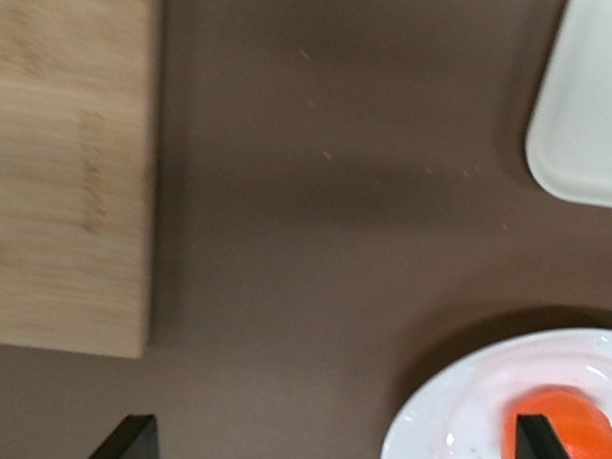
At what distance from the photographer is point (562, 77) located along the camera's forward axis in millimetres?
287

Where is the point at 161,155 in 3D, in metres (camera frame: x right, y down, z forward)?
(-0.074, -0.039, 0.324)

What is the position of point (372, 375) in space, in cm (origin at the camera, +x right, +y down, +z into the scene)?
(4.4, 9.5, 39.6)

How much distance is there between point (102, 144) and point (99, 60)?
0.042 meters

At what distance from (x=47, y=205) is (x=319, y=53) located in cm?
16.0

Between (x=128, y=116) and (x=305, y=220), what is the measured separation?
0.349 ft

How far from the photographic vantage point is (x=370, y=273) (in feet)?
1.168

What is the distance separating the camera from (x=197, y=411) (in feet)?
1.362

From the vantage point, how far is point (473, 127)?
307 mm

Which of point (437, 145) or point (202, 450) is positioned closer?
point (437, 145)

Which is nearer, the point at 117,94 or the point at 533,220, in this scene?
the point at 117,94

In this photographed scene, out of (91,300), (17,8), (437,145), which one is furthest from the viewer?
(91,300)

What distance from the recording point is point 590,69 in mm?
285

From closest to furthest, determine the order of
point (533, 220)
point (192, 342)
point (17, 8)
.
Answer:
1. point (17, 8)
2. point (533, 220)
3. point (192, 342)

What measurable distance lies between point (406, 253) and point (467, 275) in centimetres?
4.1

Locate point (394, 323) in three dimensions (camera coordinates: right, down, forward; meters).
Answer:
(0.055, 0.058, 0.374)

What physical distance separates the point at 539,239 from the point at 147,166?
0.719ft

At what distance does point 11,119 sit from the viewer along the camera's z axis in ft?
0.992

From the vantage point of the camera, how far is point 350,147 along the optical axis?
0.316m

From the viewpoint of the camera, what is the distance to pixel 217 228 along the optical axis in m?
0.345

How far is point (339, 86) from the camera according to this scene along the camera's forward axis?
30.0 cm

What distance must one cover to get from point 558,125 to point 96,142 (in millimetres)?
233
